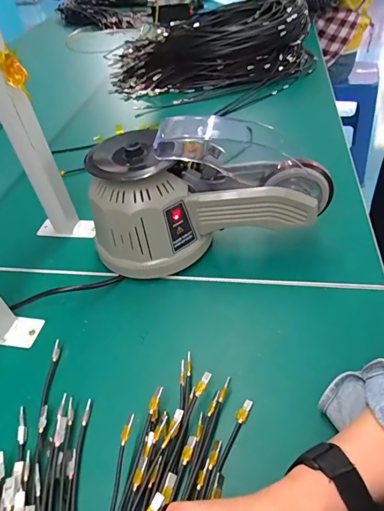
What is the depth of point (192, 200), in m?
0.389
